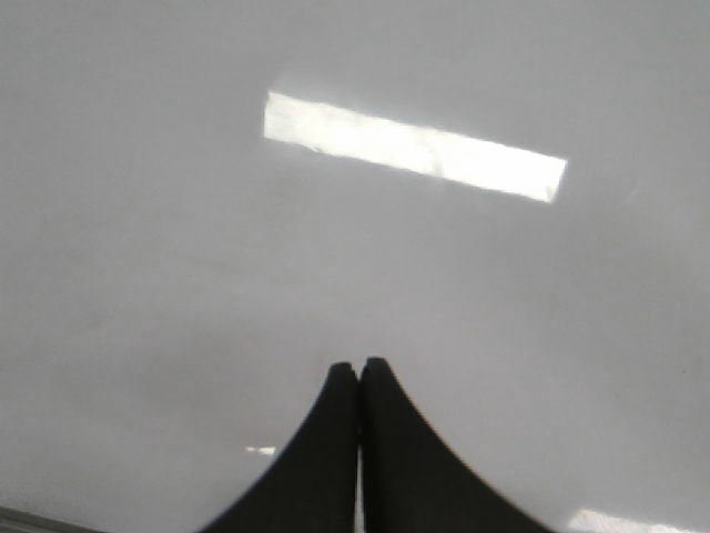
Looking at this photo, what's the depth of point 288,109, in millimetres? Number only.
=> 213
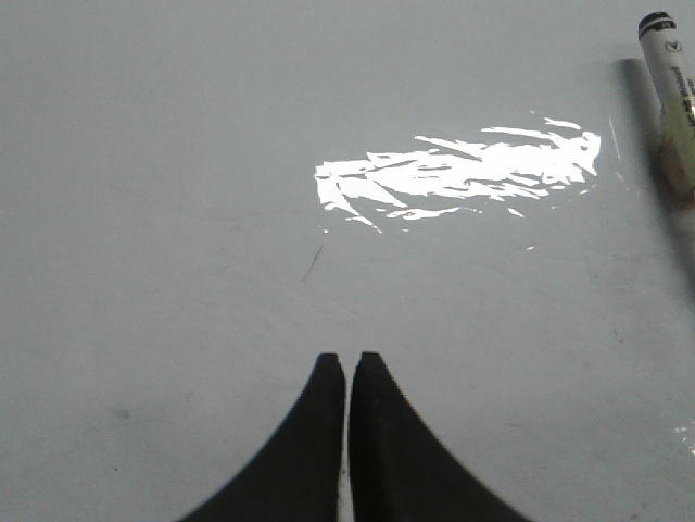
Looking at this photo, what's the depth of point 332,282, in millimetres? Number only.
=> 214
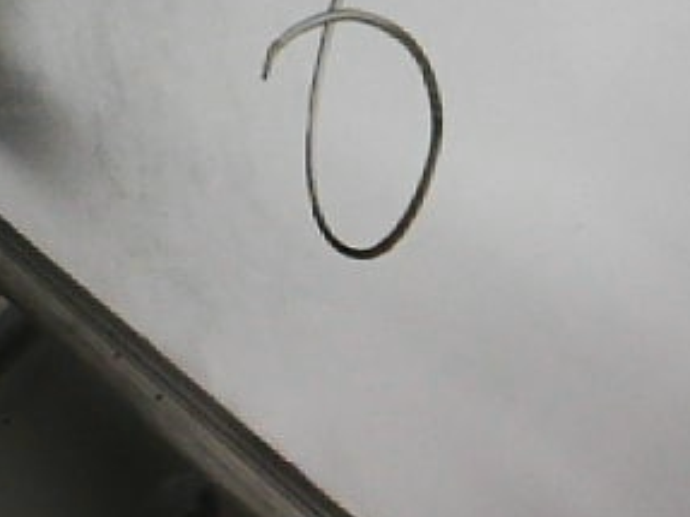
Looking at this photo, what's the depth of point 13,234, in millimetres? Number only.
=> 369
